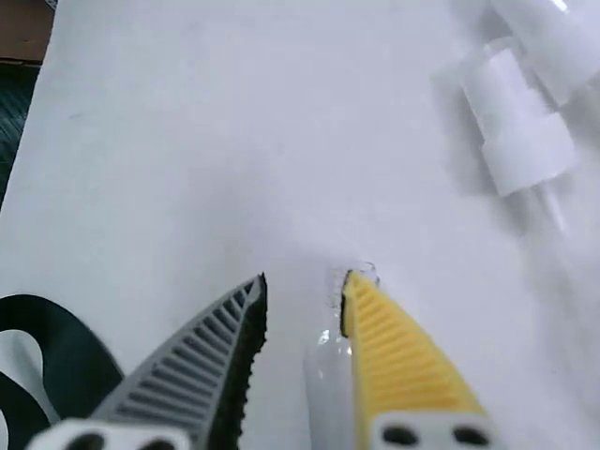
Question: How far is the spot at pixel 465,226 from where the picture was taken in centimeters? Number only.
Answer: 15

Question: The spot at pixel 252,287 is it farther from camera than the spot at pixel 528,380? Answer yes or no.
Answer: no

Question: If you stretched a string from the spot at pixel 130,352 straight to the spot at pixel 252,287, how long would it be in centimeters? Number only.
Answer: 16

